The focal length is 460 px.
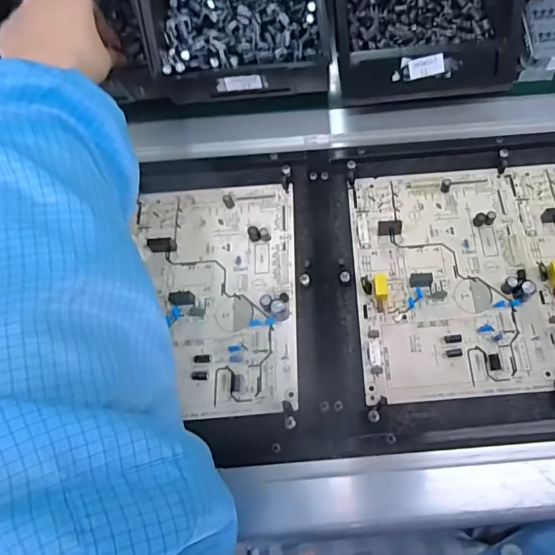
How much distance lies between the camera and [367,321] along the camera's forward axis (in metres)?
0.37

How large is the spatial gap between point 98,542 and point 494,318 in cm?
29.6

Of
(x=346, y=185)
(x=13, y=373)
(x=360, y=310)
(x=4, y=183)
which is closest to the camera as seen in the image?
(x=13, y=373)

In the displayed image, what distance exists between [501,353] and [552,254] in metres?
0.10

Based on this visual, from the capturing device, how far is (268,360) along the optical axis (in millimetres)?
374

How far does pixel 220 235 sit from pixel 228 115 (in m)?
0.13

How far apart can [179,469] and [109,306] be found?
9.4 cm

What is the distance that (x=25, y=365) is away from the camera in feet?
0.73

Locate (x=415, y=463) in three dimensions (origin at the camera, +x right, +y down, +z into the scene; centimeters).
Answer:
(10.1, 13.3, 33.0)

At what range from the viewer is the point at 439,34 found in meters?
0.40

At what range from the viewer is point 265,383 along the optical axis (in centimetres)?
36.8

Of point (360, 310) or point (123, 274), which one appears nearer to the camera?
point (123, 274)

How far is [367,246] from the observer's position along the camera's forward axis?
15.51 inches

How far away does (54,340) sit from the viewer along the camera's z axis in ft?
0.77

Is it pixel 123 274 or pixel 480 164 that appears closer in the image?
pixel 123 274

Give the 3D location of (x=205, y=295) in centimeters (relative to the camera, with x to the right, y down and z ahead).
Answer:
(-5.6, 1.3, 40.3)

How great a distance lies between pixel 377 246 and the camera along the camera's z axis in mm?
393

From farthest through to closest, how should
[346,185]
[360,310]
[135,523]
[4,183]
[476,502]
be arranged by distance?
[346,185] > [360,310] > [476,502] > [4,183] > [135,523]

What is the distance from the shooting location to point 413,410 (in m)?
0.34

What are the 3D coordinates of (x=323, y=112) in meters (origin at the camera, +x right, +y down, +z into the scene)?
(0.048, -0.166, 0.453)

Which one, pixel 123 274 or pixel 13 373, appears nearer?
pixel 13 373

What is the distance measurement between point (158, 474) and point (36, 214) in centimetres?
14.1

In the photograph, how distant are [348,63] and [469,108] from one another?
122 mm
